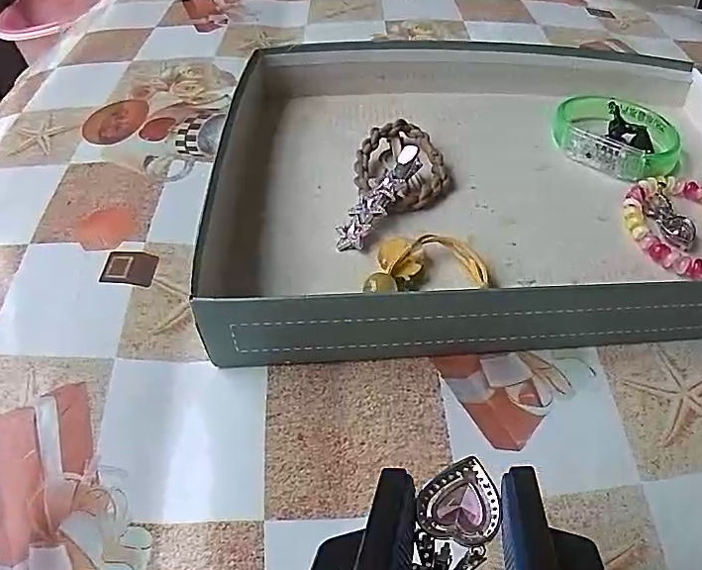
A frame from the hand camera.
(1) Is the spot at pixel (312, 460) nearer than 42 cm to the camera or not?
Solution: Yep
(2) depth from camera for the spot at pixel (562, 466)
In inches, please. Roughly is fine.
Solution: Around 7 in
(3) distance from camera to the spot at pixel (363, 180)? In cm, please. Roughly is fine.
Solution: Around 29 cm
